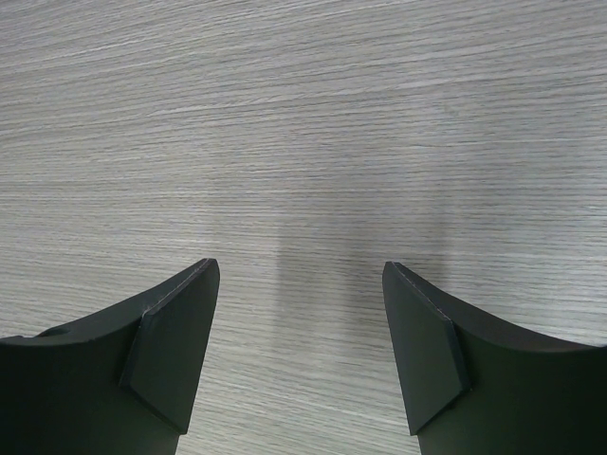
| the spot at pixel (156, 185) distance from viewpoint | 23.9 centimeters |
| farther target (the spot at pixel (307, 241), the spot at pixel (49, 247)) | the spot at pixel (49, 247) |
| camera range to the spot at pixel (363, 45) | 19.7 centimeters |
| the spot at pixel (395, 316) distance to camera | 13.2 centimeters |
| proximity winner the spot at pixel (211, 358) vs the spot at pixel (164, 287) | the spot at pixel (164, 287) |
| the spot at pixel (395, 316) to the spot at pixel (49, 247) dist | 25.9 centimeters |
